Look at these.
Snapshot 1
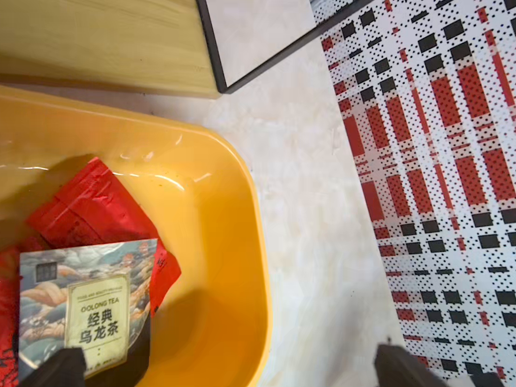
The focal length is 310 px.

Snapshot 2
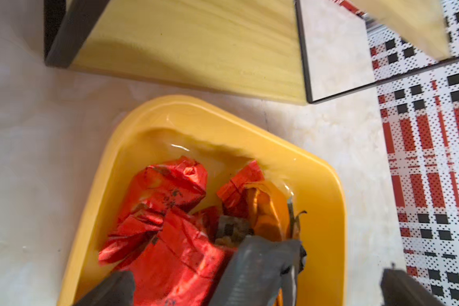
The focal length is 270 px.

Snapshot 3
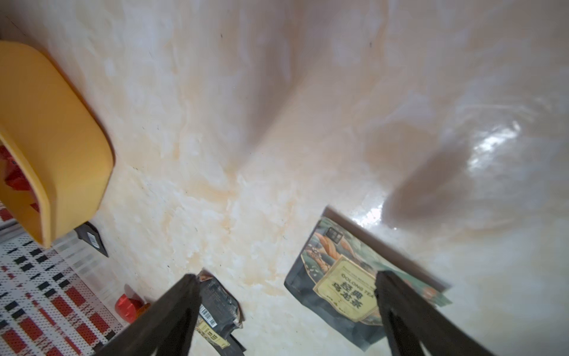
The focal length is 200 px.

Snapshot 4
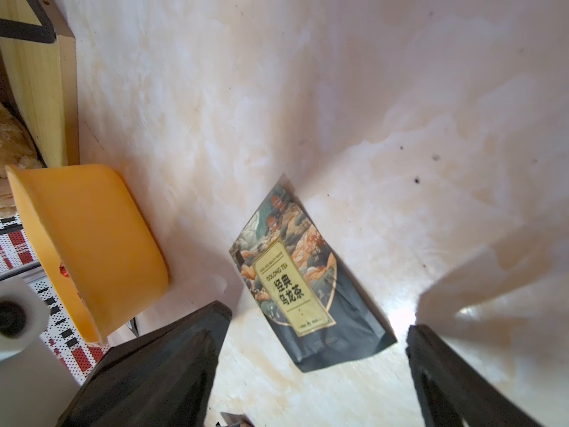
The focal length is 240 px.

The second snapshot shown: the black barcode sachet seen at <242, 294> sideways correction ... 0.8 centimetres to the left
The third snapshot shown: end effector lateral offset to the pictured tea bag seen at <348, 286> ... 4.5 centimetres to the right
